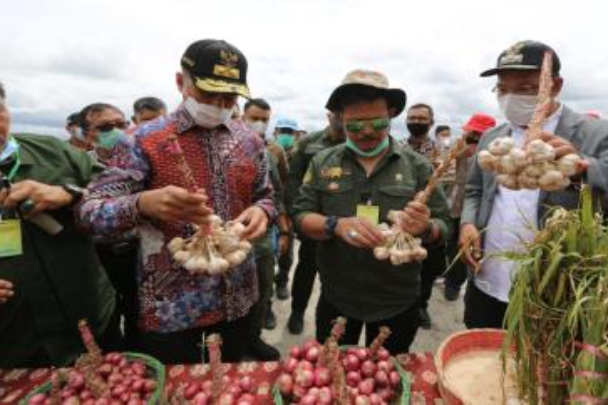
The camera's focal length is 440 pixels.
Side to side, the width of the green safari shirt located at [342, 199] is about 2 feet.
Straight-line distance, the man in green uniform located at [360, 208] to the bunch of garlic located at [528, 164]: 2 feet.
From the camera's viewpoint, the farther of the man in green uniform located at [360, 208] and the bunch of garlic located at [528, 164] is the man in green uniform.
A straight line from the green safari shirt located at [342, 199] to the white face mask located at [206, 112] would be 2 feet long.
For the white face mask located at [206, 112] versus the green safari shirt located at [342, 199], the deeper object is the green safari shirt.
